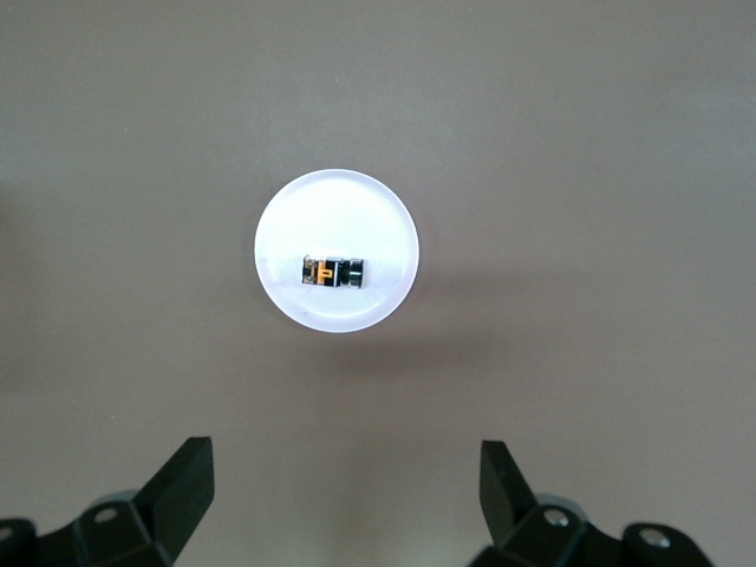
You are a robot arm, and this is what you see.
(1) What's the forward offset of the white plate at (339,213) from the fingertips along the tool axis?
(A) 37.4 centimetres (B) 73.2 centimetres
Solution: A
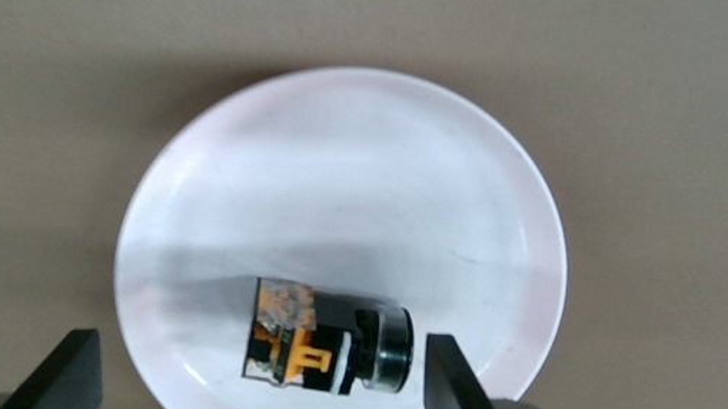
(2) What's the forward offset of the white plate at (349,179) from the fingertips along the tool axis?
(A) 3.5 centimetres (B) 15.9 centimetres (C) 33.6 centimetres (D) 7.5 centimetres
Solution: D
